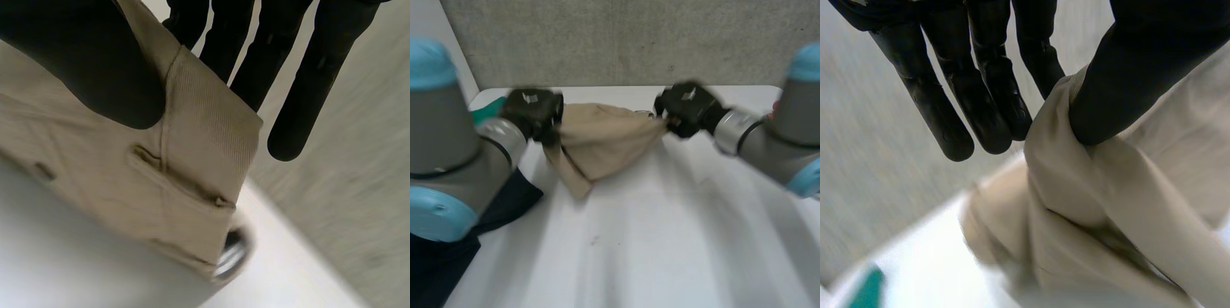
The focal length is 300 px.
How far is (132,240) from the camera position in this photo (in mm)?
397

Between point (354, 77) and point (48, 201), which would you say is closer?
point (48, 201)

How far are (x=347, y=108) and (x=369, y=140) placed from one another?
69 mm

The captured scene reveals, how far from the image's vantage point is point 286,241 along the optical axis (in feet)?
1.851

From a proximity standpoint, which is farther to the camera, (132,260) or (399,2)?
(399,2)

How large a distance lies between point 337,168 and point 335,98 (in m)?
0.135

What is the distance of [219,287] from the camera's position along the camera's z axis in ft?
1.351

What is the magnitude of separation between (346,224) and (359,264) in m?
0.069

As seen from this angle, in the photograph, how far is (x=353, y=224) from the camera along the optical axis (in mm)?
540

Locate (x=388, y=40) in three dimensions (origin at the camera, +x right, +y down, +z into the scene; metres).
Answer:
(0.321, -0.199, 0.529)

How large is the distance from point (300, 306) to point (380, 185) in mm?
242

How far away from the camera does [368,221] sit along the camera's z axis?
525 millimetres

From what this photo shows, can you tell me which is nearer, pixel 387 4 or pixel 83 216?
pixel 83 216

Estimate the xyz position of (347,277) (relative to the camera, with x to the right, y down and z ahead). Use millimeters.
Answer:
(253, 218, 538)

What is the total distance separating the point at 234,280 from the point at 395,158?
33.4 centimetres

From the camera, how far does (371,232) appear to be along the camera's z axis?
52.1cm

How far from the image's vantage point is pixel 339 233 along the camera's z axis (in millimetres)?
552

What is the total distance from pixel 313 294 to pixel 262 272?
9.5 centimetres

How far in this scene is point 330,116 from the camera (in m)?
0.582

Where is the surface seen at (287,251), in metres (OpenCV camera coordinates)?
(0.148, 0.174, 0.545)

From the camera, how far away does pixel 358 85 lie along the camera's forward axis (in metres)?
0.554
